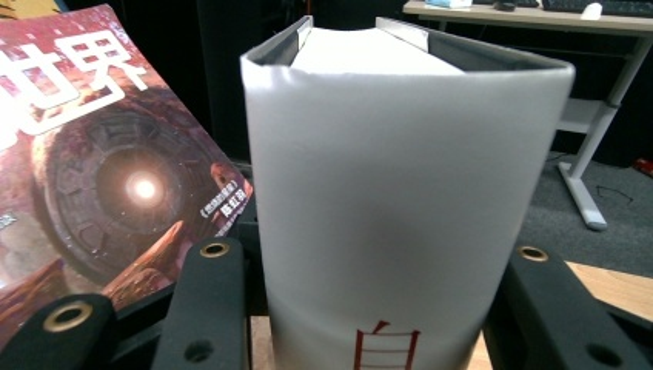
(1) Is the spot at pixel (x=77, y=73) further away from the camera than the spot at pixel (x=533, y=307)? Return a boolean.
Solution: True
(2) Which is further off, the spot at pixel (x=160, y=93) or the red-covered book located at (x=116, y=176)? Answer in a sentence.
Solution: From the camera's viewpoint, the farther of the spot at pixel (x=160, y=93) and the red-covered book located at (x=116, y=176) is the spot at pixel (x=160, y=93).
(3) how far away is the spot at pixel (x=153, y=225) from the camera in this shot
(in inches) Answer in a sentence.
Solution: Seen from the camera, the spot at pixel (x=153, y=225) lies at a depth of 7.3 inches.
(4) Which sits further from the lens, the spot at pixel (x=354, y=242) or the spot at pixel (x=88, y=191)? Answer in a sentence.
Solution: Of the spot at pixel (x=88, y=191) and the spot at pixel (x=354, y=242), the more remote from the camera is the spot at pixel (x=88, y=191).
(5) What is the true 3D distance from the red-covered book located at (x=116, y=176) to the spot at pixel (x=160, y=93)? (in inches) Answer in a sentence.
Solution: The distance separating the red-covered book located at (x=116, y=176) and the spot at pixel (x=160, y=93) is roughly 2.5 inches.
